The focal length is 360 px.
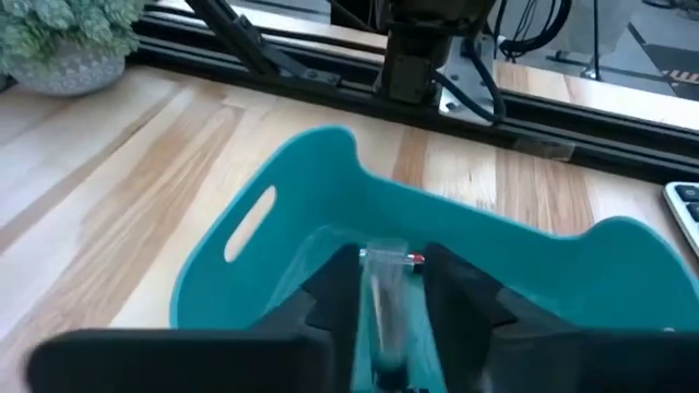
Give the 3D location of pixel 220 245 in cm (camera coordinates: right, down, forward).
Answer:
(-5.9, 2.0, 15.4)

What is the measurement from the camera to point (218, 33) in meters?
0.320

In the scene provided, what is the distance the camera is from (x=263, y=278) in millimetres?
196

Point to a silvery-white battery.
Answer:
[383, 294]

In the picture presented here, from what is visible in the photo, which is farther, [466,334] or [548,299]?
[548,299]

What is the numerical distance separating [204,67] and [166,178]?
0.471 ft

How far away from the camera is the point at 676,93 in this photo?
2099 millimetres

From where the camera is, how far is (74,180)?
261 millimetres

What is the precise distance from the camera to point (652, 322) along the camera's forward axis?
163mm

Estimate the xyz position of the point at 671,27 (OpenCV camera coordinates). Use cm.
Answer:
(248.6, -134.8, 278.0)

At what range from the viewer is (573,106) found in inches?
13.79

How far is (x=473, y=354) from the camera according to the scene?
6.7 centimetres

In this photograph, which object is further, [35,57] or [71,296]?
[35,57]

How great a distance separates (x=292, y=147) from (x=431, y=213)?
0.306ft

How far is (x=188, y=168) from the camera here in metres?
0.279

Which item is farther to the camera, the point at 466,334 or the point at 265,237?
the point at 265,237

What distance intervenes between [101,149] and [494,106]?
1.119 feet

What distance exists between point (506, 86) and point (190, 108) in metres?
0.331
